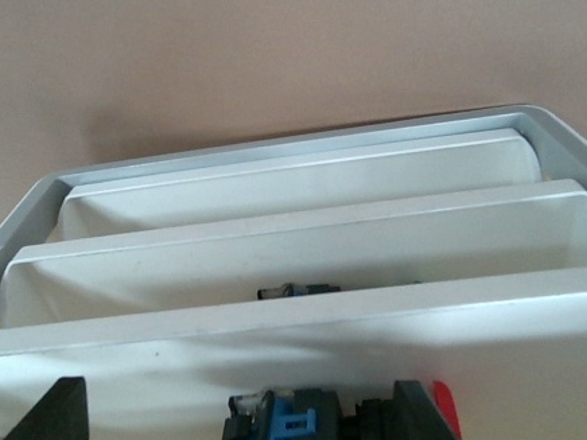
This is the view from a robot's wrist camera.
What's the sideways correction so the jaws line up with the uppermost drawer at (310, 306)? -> Right 2.2 cm
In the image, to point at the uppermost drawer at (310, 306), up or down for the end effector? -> Up
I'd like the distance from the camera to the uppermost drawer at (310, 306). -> 16.8 cm
